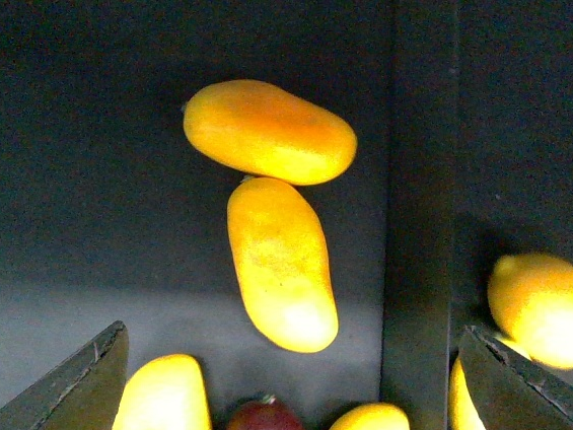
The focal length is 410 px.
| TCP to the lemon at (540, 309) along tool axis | 13 cm |
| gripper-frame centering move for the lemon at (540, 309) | 17 cm right; 9 cm down |
